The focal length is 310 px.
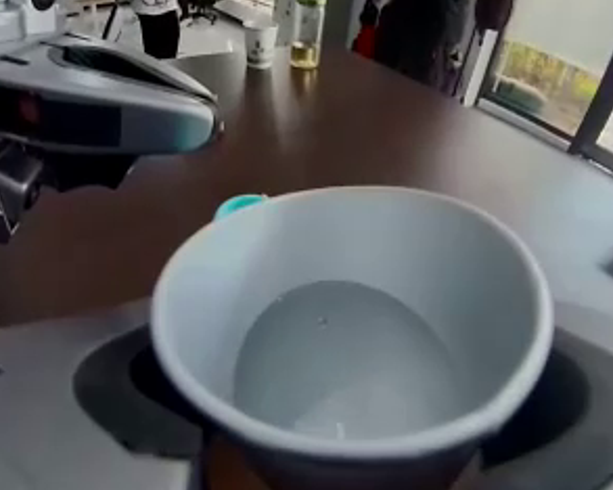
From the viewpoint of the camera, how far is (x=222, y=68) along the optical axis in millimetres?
554

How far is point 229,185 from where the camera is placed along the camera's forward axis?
343 millimetres

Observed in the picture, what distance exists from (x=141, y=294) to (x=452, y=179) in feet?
1.208

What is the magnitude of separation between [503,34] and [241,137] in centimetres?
261.1

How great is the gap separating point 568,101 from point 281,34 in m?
3.009

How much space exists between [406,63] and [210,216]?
3.952 ft

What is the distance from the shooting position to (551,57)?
5.340 ft

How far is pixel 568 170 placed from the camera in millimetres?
417

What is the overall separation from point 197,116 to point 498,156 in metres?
0.467

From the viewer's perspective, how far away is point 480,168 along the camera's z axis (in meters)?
0.402

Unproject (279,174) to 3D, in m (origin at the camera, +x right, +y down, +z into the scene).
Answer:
(-0.033, -0.080, 0.362)

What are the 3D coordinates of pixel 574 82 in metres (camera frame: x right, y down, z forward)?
(1.981, -1.048, 1.603)

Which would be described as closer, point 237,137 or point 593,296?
point 593,296

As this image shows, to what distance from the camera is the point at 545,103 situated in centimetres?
187.3

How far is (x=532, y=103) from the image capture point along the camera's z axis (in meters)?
1.955

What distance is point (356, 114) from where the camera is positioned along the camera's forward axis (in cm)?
47.6

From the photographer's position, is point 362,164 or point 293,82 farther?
point 293,82

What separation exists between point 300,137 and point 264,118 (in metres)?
0.072

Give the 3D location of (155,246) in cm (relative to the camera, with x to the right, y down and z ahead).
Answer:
(-13.3, 0.6, 28.0)

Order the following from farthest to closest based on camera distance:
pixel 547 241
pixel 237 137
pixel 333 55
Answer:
pixel 333 55 > pixel 237 137 > pixel 547 241

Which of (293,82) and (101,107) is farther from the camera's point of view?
(293,82)

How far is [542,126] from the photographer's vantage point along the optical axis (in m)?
1.980

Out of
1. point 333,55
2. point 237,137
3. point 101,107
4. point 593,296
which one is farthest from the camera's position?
point 333,55
